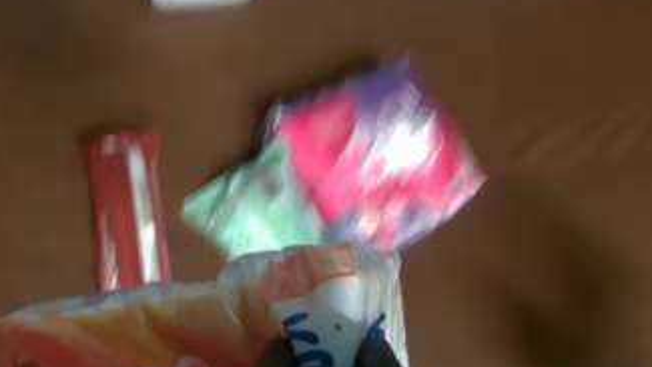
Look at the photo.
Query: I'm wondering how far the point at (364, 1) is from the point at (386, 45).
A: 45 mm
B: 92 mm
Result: A
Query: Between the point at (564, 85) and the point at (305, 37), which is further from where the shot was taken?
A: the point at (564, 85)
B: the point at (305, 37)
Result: A
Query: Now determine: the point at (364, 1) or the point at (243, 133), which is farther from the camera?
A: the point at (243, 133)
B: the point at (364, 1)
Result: B
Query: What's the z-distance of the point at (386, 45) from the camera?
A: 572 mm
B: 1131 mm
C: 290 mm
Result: A
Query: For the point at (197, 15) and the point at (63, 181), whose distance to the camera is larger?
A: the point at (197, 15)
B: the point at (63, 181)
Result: A
